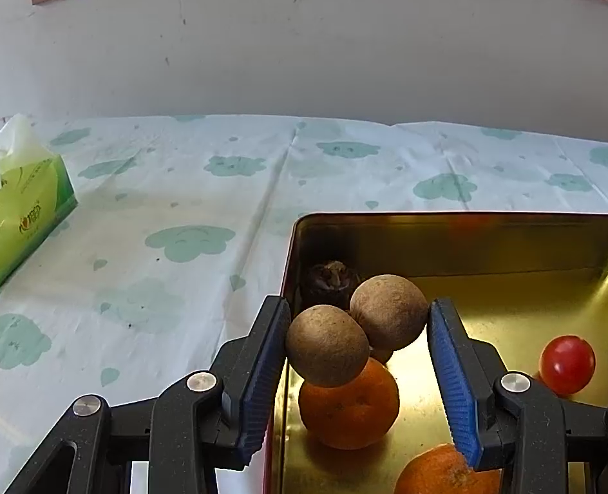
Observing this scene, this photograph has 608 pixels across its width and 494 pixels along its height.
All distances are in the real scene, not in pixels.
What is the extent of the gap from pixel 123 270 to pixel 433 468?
0.23 metres

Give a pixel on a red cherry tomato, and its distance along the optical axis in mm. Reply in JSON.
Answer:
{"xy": [568, 363], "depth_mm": 156}

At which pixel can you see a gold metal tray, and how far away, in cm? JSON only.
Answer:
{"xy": [484, 231], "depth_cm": 22.4}

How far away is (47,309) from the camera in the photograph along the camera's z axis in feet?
0.74

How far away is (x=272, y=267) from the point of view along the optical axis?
26.3cm

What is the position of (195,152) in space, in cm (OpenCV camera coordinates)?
(-12.1, -10.0, 41.6)

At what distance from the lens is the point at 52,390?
0.18 metres

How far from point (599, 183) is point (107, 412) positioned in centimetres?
46.7

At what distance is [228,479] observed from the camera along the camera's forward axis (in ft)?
0.49

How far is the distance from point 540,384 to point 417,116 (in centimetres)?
57.5

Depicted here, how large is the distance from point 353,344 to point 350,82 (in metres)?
0.54

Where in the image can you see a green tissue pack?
(1, 212)

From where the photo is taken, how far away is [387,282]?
0.394ft

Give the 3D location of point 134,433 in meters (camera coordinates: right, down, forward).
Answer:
(-0.037, 0.041, 0.073)

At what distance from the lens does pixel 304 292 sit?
221 mm

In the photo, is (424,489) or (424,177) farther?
(424,177)

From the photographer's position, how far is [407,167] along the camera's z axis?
375mm

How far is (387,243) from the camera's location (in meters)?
0.23

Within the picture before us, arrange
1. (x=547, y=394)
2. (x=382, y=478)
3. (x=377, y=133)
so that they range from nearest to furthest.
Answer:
(x=547, y=394)
(x=382, y=478)
(x=377, y=133)

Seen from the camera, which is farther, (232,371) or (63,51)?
(63,51)
